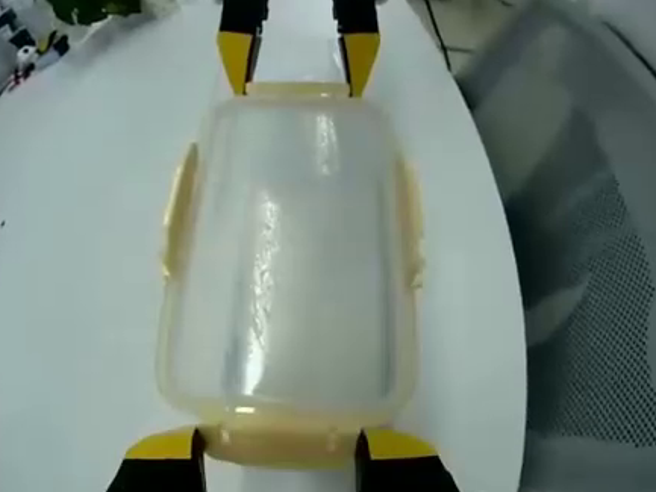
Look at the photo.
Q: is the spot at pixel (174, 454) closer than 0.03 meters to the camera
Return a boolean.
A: false
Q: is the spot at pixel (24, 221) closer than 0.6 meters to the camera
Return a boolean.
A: true
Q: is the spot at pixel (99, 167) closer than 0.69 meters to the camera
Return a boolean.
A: true
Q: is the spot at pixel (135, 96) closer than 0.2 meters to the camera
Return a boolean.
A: false
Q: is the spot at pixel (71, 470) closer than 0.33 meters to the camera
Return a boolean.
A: true
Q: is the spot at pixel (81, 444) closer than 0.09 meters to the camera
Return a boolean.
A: false
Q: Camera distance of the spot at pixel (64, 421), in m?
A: 0.172
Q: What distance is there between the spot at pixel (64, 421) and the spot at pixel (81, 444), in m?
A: 0.028
